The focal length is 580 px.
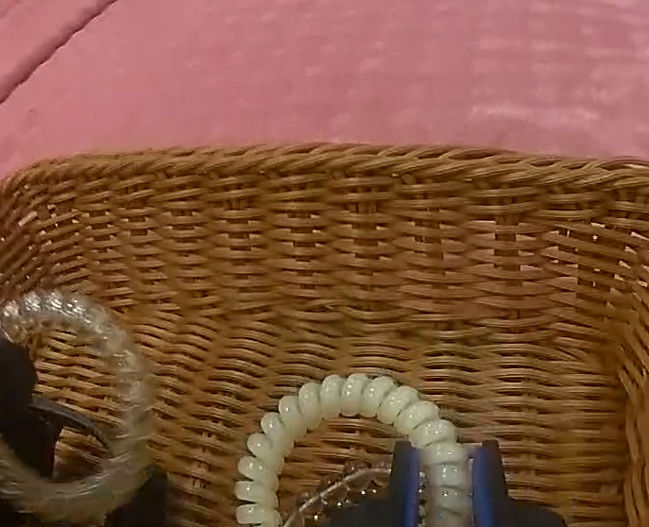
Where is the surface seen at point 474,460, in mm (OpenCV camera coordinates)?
(29, 39, 108)

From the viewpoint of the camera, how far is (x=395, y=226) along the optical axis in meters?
0.183

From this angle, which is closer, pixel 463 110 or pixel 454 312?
pixel 454 312

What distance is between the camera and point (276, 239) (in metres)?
0.200

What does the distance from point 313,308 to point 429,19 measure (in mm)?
269

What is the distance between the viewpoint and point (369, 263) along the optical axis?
0.191m

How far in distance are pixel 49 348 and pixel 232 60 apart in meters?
0.240

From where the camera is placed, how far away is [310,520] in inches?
5.83

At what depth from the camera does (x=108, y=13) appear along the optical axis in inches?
21.33

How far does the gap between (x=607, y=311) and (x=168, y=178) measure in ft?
0.515

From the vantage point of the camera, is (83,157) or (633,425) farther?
(83,157)

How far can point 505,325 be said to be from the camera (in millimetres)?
183

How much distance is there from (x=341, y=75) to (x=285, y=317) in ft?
0.617

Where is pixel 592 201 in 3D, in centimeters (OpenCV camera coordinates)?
(7.7, -1.9, 15.7)

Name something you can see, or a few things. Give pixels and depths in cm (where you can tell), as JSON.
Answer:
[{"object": "thin clear bracelet", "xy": [346, 494]}, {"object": "brown wicker basket", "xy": [355, 163], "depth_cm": 18.0}, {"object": "cream spiral band", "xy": [355, 395]}, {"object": "clear spiral band", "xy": [91, 324]}]

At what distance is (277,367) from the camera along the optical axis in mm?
197

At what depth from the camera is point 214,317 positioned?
0.718 feet
